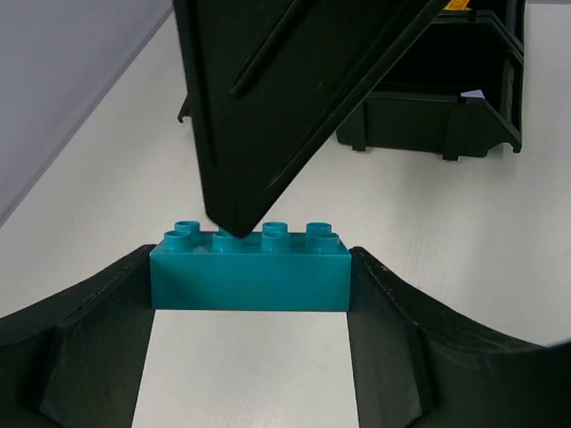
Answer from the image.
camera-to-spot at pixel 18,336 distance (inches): 2.7
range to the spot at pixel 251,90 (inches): 3.7
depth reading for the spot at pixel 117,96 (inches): 23.1
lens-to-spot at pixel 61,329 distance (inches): 3.1
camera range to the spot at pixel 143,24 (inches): 26.5
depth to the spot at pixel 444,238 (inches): 14.8
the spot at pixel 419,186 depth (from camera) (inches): 16.1
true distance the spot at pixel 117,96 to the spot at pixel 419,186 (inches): 17.1
